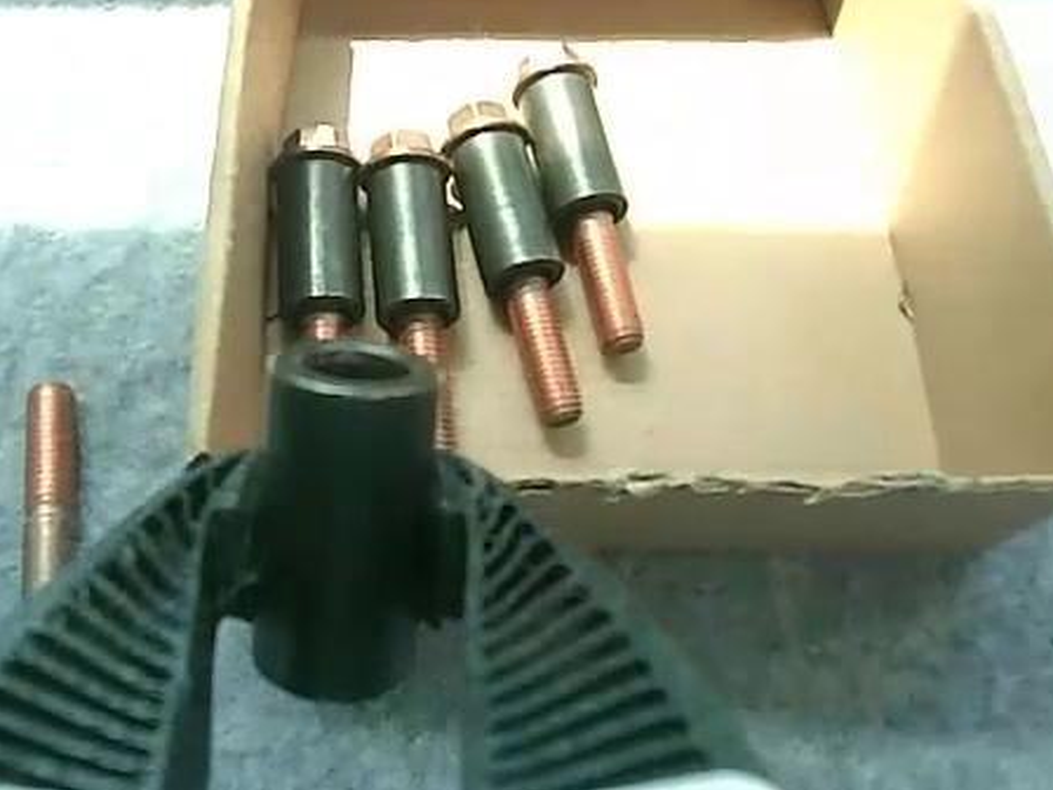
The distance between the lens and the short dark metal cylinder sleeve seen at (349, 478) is 11.4 cm.
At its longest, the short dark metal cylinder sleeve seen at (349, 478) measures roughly 4.0 cm.
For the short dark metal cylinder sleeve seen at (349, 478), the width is 2.0 cm.
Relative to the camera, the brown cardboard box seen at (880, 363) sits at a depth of 22.7 cm.
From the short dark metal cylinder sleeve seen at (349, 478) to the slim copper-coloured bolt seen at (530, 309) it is 11.4 cm.
